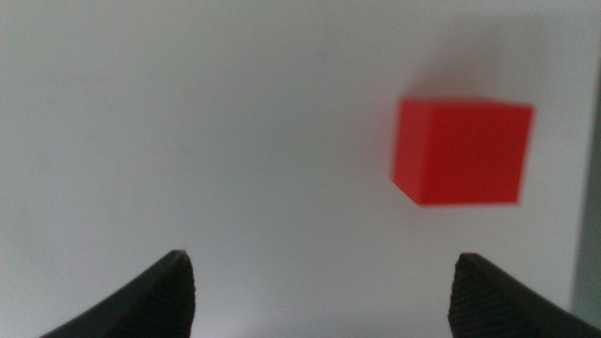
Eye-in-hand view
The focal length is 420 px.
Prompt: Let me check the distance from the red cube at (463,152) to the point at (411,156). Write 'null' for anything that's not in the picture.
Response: 1.0 in

